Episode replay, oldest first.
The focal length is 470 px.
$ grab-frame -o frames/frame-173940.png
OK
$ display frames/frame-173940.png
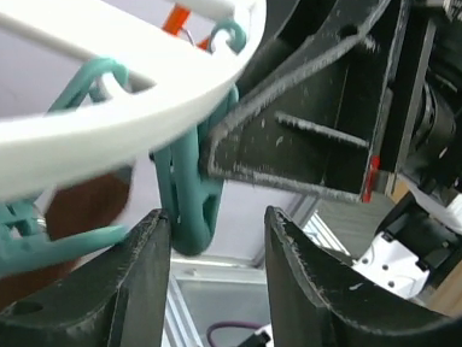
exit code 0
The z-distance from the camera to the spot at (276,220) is 13.1 centimeters.
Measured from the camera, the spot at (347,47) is 17.5 centimeters away.
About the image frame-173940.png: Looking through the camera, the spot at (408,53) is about 19.8 centimeters away.
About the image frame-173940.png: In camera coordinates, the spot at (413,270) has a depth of 51.1 centimeters.
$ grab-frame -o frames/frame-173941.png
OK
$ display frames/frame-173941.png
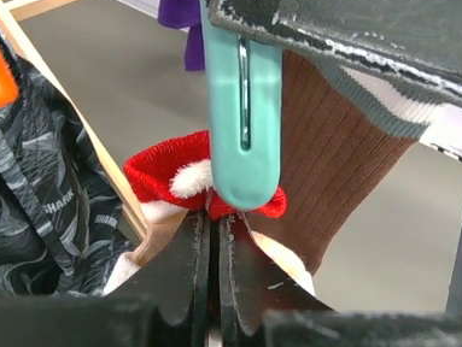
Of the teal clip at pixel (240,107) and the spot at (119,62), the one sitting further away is the spot at (119,62).
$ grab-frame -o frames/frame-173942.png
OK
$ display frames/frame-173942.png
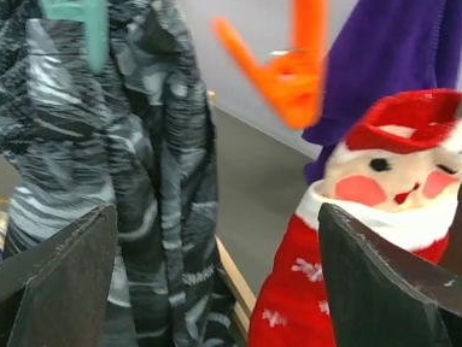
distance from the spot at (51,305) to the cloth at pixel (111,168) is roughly 11.4 centimeters
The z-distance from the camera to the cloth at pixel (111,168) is 20.2 centimeters.
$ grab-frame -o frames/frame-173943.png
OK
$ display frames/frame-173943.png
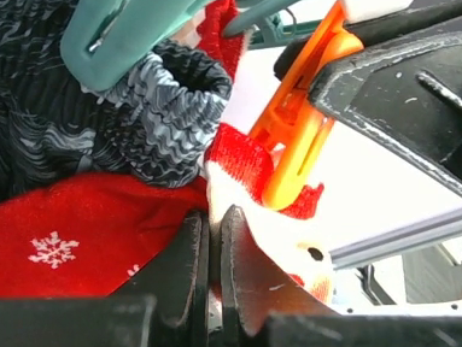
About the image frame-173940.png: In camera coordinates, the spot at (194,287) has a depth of 75.0 centimeters.
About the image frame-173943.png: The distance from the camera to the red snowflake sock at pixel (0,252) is 14.1 centimeters.
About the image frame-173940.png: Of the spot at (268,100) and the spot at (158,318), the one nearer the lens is the spot at (158,318).
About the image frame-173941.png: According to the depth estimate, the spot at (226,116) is 8.8 centimeters from the camera.
